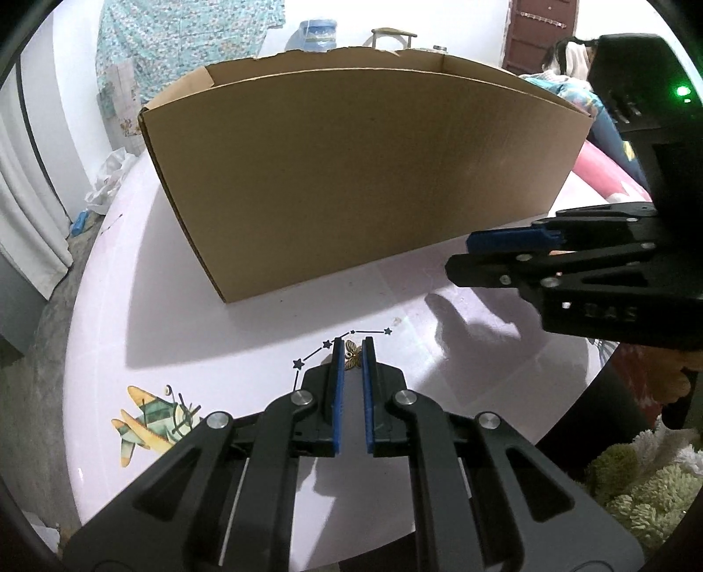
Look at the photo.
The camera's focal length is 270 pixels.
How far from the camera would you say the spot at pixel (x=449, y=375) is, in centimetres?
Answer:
12.3 centimetres
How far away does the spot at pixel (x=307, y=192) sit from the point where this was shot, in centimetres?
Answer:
10.8 centimetres
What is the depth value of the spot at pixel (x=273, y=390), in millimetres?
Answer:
116 millimetres
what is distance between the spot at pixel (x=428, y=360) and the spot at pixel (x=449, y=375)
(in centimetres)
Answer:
1.4 centimetres
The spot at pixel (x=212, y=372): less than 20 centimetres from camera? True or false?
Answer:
true
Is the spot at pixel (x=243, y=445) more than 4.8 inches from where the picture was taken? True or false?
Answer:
false
